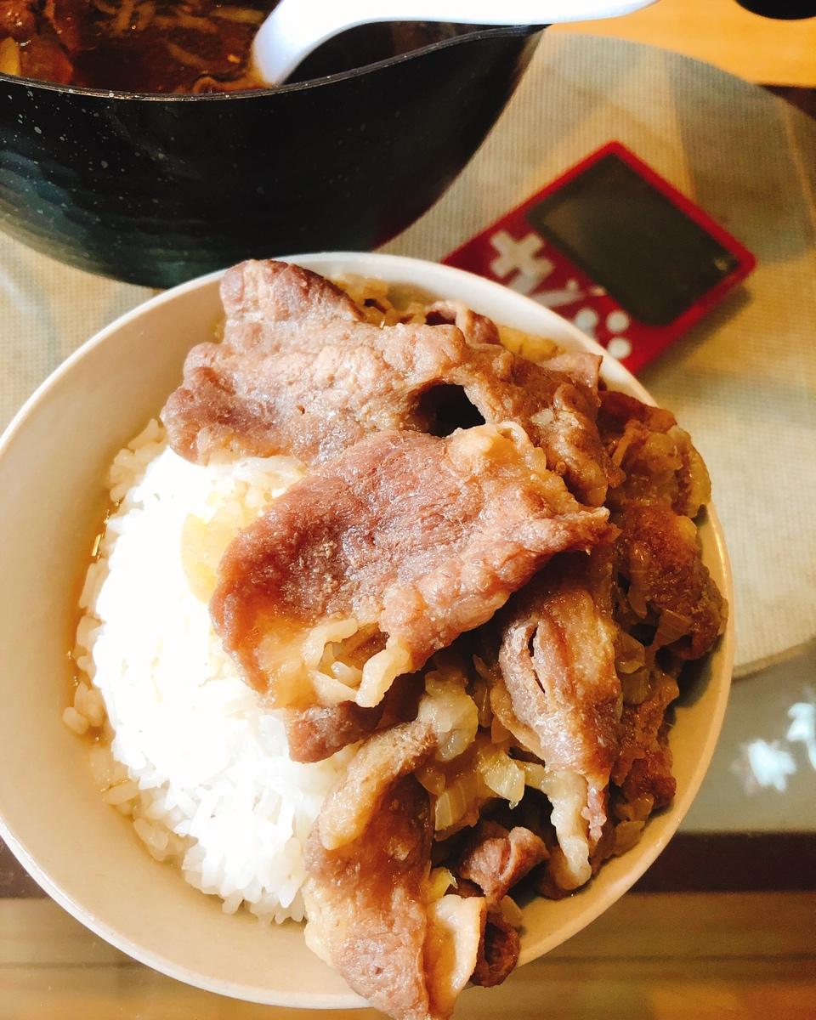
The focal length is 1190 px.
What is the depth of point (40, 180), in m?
0.246
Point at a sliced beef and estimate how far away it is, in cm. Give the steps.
Position in the image: (371, 378)
Edges: (187, 360), (597, 406)
Span in pixels = √((597 − 187)² + (406 − 360)²) = 413 px
Real span ≈ 8.5 cm
Distance from the camera = focal length × real span / span in pixels = 1190 × 8.5 / 413 = 24.5 cm
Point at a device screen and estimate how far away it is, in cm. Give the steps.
Position in the image: (632, 240)
Edges: (557, 189), (708, 290)
Span in pixels = √((708 − 557)² + (290 − 189)²) = 182 px
Real span ≈ 5.0 cm
Distance from the camera = focal length × real span / span in pixels = 1190 × 5.0 / 182 = 32.7 cm
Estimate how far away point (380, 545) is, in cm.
22.8
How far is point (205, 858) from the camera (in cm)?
25.0
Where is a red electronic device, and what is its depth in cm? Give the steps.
Position in the image: (612, 255)
Edges: (474, 236), (744, 276)
Span in pixels = √((744 − 474)² + (276 − 236)²) = 273 px
Real span ≈ 7.5 cm
Distance from the camera = focal length × real span / span in pixels = 1190 × 7.5 / 273 = 32.7 cm
